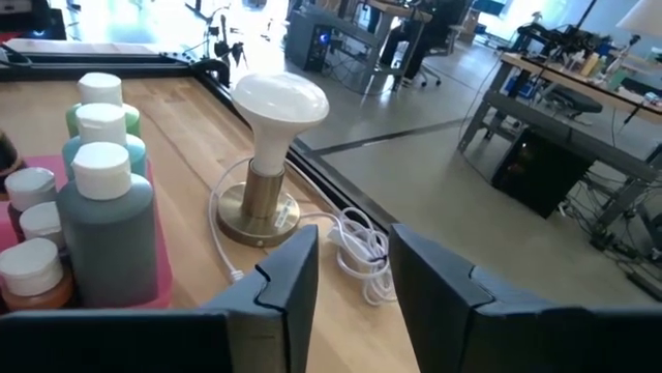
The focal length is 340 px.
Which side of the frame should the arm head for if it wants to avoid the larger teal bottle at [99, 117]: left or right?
right

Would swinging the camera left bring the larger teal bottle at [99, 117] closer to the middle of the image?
yes

